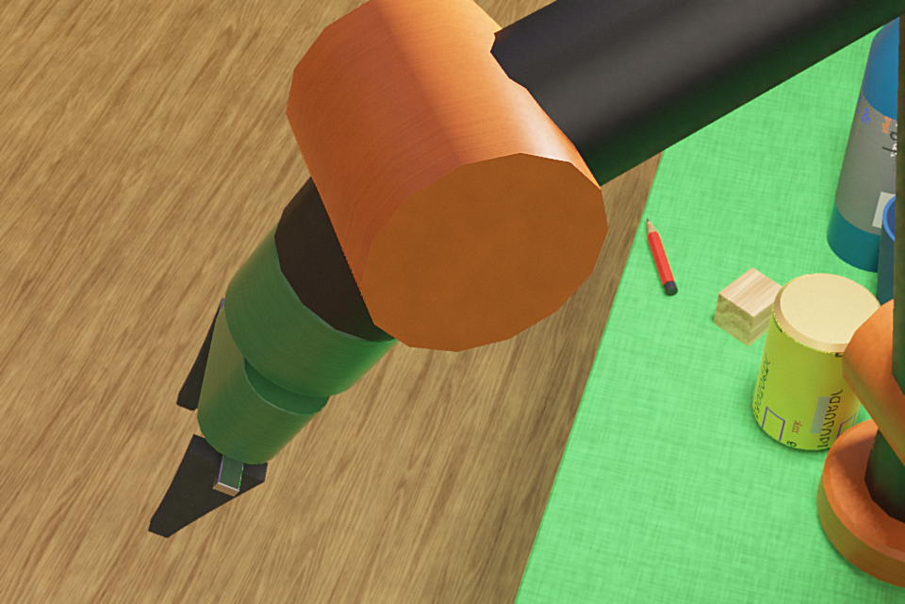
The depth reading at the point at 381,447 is 205.0 cm.
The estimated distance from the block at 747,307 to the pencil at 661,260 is 9.5 cm.
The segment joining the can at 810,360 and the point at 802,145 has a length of 35.4 cm.
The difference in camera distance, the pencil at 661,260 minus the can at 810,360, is 18.7 cm.
